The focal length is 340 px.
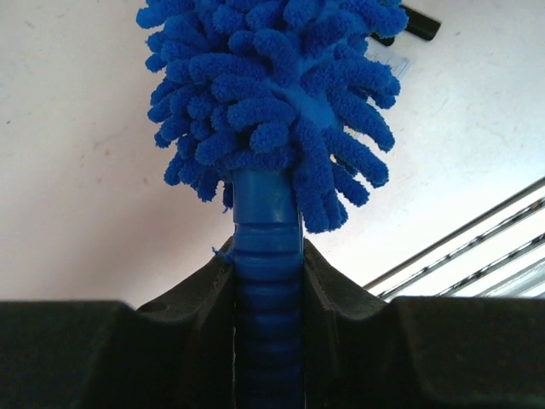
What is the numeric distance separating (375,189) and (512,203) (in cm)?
13.1

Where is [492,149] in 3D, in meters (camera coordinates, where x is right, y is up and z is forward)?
(0.218, 0.054, 0.328)

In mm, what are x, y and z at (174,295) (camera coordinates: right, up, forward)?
(-25, -23, 86)

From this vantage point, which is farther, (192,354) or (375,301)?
(375,301)

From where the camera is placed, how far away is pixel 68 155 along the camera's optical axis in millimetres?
419

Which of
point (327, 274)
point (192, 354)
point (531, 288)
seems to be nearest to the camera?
point (192, 354)

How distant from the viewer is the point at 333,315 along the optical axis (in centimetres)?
6.6

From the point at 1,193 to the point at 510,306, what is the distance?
0.56 m

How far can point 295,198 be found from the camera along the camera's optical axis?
11.3 cm

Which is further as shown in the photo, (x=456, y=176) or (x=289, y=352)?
(x=456, y=176)

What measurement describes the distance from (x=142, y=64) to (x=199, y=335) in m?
0.41

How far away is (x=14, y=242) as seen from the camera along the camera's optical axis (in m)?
0.44

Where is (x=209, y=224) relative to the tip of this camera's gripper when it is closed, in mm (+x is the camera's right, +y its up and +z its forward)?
(-71, -6, 237)

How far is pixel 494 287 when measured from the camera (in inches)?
13.08

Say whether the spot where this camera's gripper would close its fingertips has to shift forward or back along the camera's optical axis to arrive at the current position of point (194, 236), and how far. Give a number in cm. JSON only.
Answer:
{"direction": "forward", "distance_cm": 24.1}

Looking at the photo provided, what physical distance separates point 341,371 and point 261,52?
0.279 ft

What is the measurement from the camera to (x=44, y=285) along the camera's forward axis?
432mm

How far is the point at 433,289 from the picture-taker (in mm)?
344

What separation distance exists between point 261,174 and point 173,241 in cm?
31.2

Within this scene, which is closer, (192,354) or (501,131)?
(192,354)

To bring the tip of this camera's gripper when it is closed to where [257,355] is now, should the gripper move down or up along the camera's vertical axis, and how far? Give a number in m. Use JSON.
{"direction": "down", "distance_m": 0.033}

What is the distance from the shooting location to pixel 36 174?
42.8 centimetres

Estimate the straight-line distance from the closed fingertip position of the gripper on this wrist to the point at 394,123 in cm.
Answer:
25.5

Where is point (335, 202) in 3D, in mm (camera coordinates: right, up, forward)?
(20, 1, 108)

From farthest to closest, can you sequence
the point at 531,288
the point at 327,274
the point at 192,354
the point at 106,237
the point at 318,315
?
the point at 106,237 > the point at 531,288 > the point at 327,274 > the point at 318,315 > the point at 192,354

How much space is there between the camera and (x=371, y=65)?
0.10m

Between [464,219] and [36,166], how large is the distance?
1.681ft
